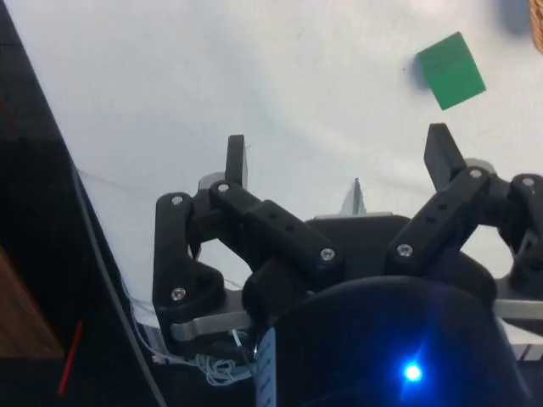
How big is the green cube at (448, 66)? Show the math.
Physical size ≈ 6.7 cm
Edge pixels: (437, 43), (465, 100)
Apparent size = √((465 - 437)² + (100 - 43)²) = 64 px
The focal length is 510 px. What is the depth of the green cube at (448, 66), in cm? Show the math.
Distance from the camera = focal length × physical size / apparent size = 510 × 6.7 / 64 = 53.4 cm
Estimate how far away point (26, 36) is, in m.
0.57
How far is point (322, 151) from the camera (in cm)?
66.9
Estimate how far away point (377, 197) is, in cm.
72.3
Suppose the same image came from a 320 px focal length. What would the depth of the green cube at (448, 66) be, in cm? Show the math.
Distance from the camera = focal length × physical size / apparent size = 320 × 6.7 / 64 = 33.5 cm
